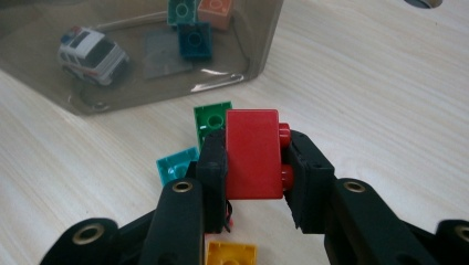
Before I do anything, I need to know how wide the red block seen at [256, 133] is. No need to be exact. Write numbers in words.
two centimetres
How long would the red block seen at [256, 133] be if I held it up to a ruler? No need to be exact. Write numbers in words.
three centimetres
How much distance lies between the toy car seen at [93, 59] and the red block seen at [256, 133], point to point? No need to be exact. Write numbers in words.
nineteen centimetres
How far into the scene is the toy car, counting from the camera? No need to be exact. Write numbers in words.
twenty-one centimetres
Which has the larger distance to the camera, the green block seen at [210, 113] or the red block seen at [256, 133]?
the green block
